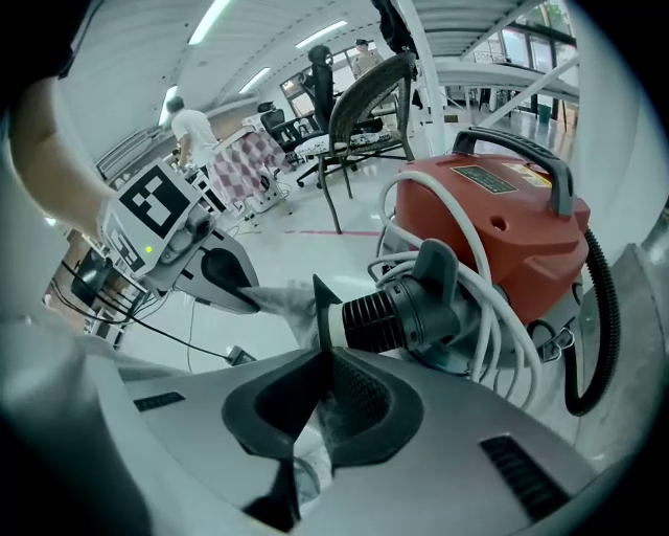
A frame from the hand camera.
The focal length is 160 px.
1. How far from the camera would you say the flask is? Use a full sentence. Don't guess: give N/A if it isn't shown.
N/A
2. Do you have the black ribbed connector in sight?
Yes.
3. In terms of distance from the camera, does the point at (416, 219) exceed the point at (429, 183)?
Yes.
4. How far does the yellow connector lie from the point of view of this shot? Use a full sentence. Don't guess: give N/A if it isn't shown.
N/A
